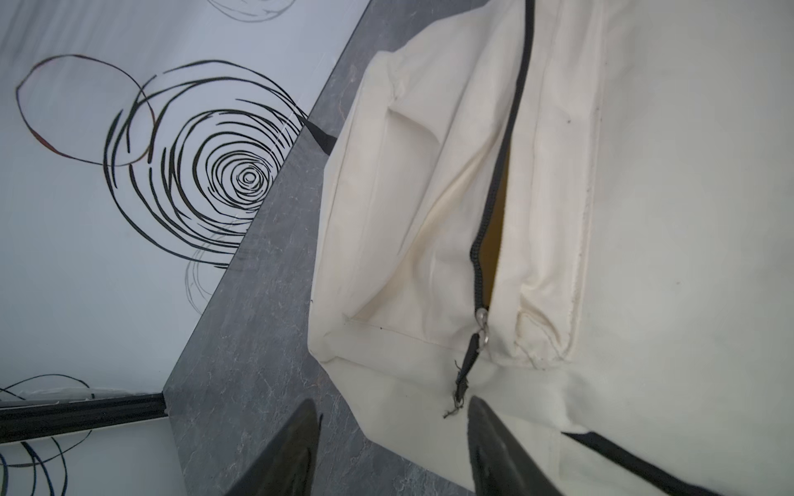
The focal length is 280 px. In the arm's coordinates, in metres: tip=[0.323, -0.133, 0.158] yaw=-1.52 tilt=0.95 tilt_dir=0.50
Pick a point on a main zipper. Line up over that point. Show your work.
Main zipper: at (481, 311)
Going straight down, the gripper lands at: (470, 387)
Error right in the picture ≈ 0.018 m
Error up in the picture ≈ 0.037 m
Picture right, in the arm's axes = (cos(yaw), sin(yaw)) = (cos(-1.52), sin(-1.52)) = (0.051, -0.999)
Picture up, in the arm's axes = (-sin(yaw), cos(yaw)) = (0.999, 0.051)
Move = error right * picture right + error up * picture up = 0.018 * (0.051, -0.999) + 0.037 * (0.999, 0.051) = (0.038, -0.016) m
Goal = tip + move = (0.323, -0.133) + (0.038, -0.016) = (0.361, -0.149) m
Length of the move = sqrt(0.038^2 + (-0.016)^2) = 0.041 m
Lined up already (within 0.02 m)? 0.041 >= 0.02, so no
